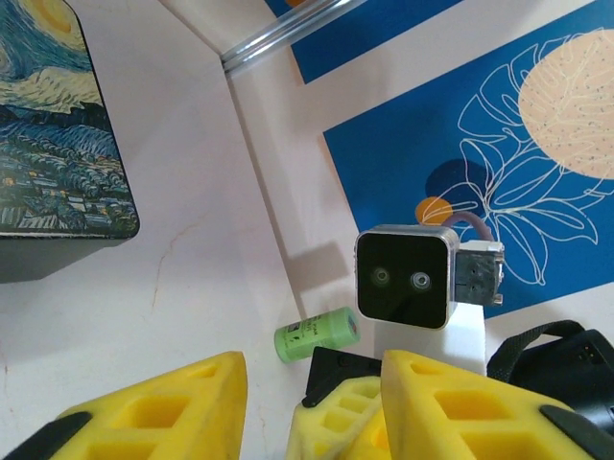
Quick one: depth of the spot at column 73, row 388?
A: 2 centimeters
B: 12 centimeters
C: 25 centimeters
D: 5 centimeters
C
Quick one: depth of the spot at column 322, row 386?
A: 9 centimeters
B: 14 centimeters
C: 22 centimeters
B
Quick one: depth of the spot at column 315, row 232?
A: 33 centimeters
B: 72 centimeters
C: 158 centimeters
B
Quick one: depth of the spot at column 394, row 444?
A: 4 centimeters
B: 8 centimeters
B
